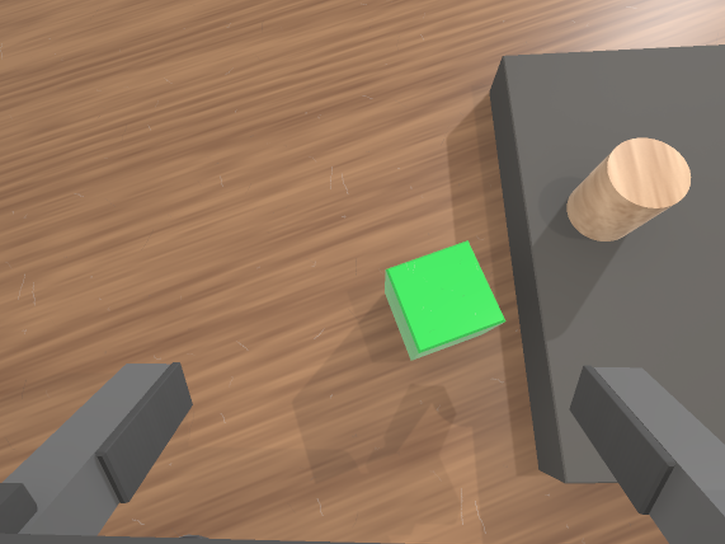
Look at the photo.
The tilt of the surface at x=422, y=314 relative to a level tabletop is 0 deg.
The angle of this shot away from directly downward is 19 deg.
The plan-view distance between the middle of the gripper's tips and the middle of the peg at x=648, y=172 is 11.4 centimeters.
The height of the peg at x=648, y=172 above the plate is 2.7 centimeters.
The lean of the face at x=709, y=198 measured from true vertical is 90 deg.
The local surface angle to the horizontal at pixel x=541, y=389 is 90 deg.
